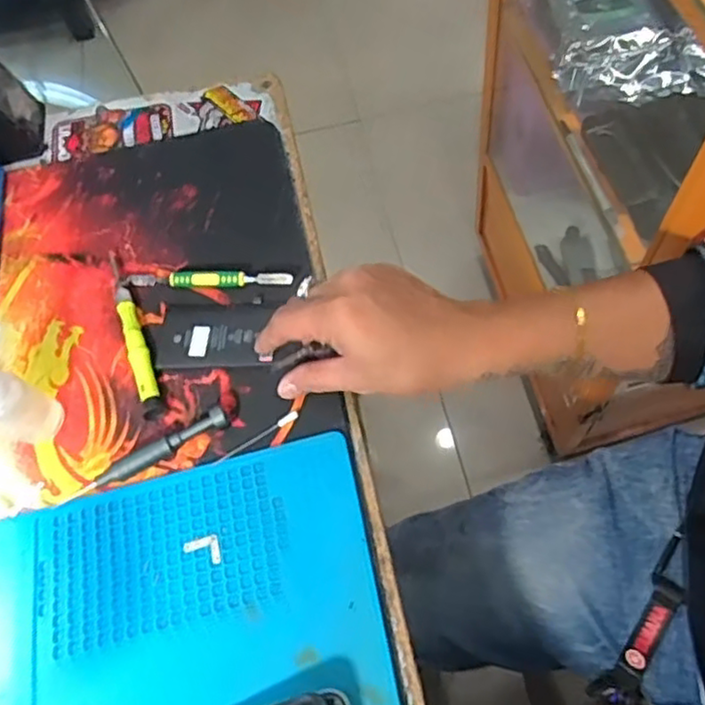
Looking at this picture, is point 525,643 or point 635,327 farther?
point 525,643

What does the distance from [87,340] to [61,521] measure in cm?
12.0

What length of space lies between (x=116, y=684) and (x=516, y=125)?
76.9 centimetres

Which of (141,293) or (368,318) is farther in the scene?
(141,293)

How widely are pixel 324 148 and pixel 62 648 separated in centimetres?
103.4

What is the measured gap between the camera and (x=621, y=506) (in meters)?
0.524

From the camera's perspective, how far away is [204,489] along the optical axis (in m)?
0.433

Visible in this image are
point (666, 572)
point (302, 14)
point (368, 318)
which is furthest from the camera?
point (302, 14)

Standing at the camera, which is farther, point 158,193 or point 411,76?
point 411,76

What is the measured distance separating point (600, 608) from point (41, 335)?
0.464 meters

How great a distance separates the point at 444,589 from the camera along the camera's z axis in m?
0.539

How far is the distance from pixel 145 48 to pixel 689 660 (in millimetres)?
1782

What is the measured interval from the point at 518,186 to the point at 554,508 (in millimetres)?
566

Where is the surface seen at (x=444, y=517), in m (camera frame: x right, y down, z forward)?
(0.083, 0.142, 0.582)

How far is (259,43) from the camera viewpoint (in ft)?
5.877

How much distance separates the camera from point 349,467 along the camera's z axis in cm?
42.6

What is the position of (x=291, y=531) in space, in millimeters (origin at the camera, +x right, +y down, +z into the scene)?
(-34, 106, 418)

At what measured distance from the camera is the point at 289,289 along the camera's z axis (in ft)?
1.565

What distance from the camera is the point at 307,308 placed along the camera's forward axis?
0.399 meters

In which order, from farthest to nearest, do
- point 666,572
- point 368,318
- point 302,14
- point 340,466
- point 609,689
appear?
point 302,14, point 609,689, point 666,572, point 340,466, point 368,318

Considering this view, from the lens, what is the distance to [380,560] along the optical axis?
40.7 cm

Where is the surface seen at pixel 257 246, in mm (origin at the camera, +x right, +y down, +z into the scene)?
(-68, -81, 501)

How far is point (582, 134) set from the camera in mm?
633
